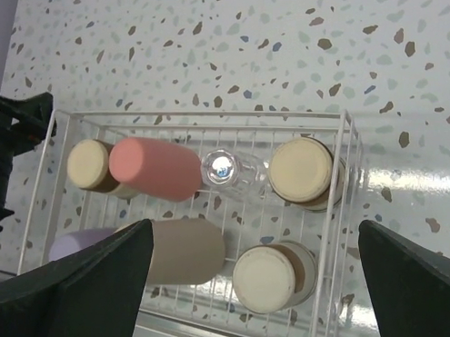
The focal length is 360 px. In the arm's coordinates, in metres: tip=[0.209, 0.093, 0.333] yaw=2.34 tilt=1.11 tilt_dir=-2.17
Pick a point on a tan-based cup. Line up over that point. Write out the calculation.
Tan-based cup: at (189, 244)
Spot straight below the gripper: (356, 247)
Error right in the picture ≈ -0.168 m
Error up in the picture ≈ 0.002 m
Picture right, in the arm's axes = (cos(yaw), sin(yaw)) = (cos(2.34), sin(2.34)) = (-0.696, 0.718)
Picture up, in the arm's axes = (-sin(yaw), cos(yaw)) = (-0.718, -0.696)
Move = error right × picture right + error up × picture up = -0.168 × (-0.696, 0.718) + 0.002 × (-0.718, -0.696) = (0.115, -0.122) m
Target = tip + move = (0.209, 0.093) + (0.115, -0.122) = (0.324, -0.029) m
Length of the move = √(0.115² + (-0.122)²) = 0.168 m
Already lined up (within 0.02 m)? 0.168 ≥ 0.02, so no
